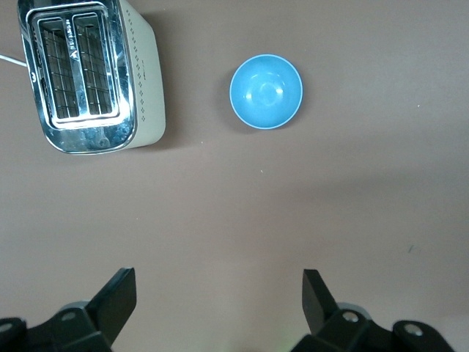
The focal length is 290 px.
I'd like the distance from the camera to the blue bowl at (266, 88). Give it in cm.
about 55.6 cm
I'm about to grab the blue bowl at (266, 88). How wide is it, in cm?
about 13.7 cm
